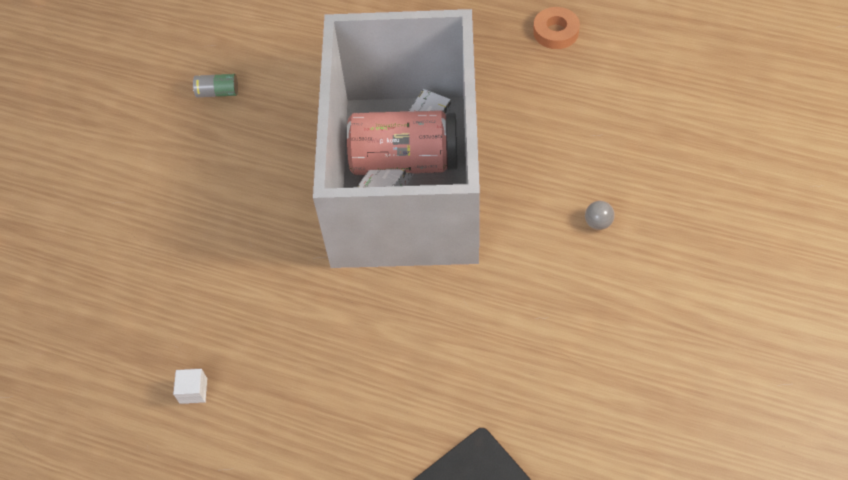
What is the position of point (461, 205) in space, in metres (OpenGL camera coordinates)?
(0.046, 0.042, -1.197)

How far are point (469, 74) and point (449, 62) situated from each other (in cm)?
13.9

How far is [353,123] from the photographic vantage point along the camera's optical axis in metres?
1.340

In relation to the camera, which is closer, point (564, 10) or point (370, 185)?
point (370, 185)

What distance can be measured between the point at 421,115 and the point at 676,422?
52.2 centimetres

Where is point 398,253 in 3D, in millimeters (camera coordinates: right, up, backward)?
(-34, -18, -1294)

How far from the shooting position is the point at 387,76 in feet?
4.680

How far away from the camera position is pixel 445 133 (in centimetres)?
133.3

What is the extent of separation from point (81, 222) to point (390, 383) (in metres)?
0.507

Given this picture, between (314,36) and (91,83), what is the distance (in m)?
0.351

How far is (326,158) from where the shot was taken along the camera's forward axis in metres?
1.215

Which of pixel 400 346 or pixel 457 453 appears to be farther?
pixel 400 346

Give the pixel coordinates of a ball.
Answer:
[599,215]

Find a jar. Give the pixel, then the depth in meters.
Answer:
(402, 141), 1.329 meters

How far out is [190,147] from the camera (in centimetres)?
144.3

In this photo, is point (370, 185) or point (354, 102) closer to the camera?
point (370, 185)

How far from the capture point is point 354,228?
4.069ft

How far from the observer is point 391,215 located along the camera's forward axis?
1.215m

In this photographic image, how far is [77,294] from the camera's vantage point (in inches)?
52.04
